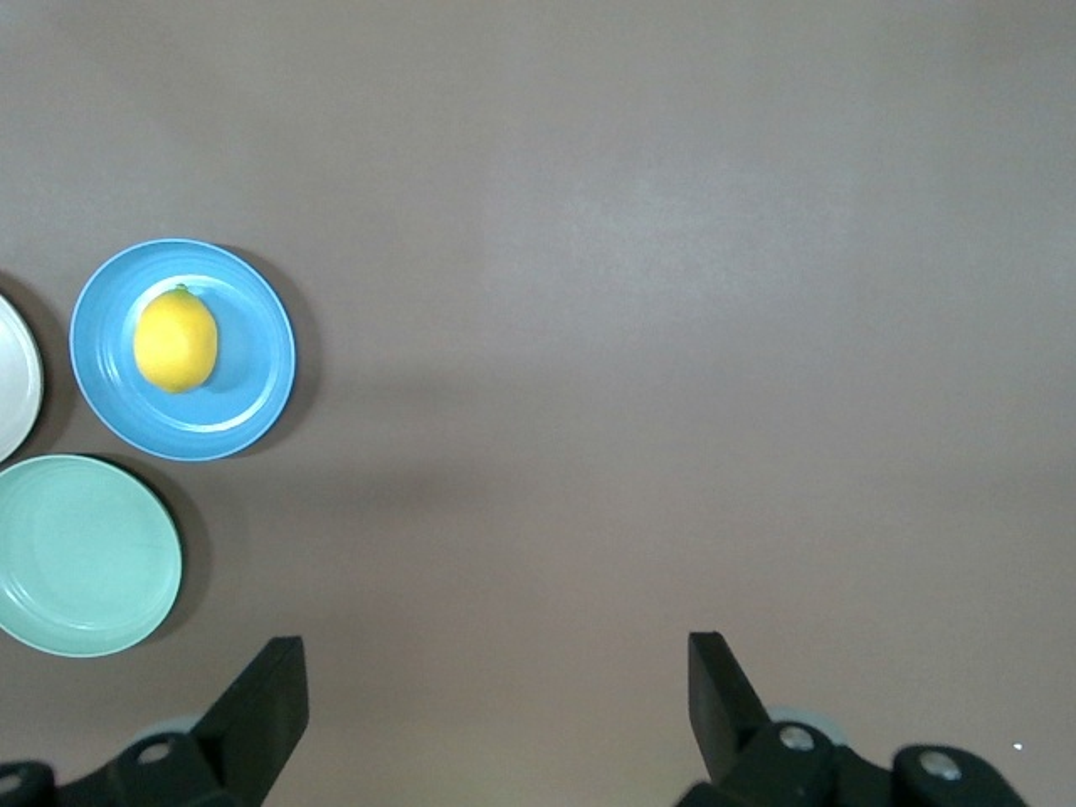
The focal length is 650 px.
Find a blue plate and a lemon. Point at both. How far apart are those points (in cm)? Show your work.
Blue plate: at (210, 421), depth ≈ 59.4 cm
Lemon: at (177, 327), depth ≈ 52.7 cm
Difference in the image plane ≈ 7.9 cm
Depth difference = 59.4 - 52.7 = 6.7 cm
Total distance = sqrt(difference in the image plane^2 + depth difference^2) = sqrt(7.9^2 + 6.7^2) = 10.4 cm
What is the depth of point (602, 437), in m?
0.613
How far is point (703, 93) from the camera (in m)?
0.567
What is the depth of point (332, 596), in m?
0.633
